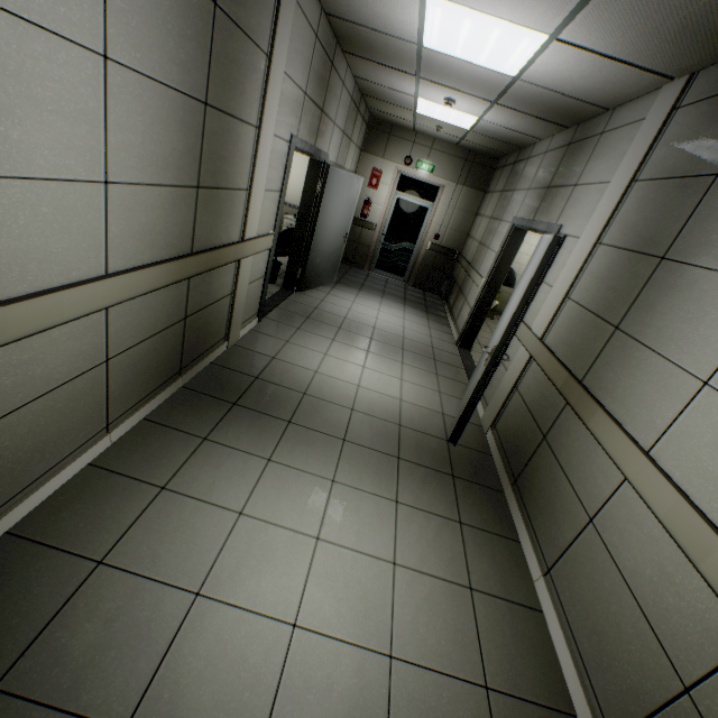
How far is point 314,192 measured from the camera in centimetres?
547

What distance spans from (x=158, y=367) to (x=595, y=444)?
3.07m

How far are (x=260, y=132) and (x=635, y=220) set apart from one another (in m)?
3.01

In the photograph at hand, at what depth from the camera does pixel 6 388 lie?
60.4 inches

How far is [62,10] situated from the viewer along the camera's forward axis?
127cm

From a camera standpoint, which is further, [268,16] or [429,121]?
[429,121]

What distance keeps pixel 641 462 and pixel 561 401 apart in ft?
3.15

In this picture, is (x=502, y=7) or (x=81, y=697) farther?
(x=502, y=7)

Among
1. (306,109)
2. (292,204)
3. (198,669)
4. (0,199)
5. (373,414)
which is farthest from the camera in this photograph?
(292,204)

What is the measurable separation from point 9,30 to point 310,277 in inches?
204

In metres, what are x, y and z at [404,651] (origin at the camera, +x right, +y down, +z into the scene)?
(0.23, 1.48, 1.81)

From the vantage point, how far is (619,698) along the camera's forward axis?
163 centimetres

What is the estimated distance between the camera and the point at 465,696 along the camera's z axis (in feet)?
5.65

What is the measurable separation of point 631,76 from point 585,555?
11.6 ft

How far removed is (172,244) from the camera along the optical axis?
7.72 ft

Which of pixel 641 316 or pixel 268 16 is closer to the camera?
pixel 641 316

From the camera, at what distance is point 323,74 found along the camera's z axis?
13.5ft

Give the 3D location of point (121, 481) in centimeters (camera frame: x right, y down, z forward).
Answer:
(-143, 74, 217)

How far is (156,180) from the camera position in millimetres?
2016

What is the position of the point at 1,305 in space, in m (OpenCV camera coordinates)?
(-1.34, -0.20, 1.35)

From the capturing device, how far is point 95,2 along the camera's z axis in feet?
4.52

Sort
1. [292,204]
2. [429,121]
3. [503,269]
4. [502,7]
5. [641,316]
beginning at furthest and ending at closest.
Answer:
[292,204]
[429,121]
[503,269]
[502,7]
[641,316]

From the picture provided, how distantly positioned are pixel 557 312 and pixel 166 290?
324cm
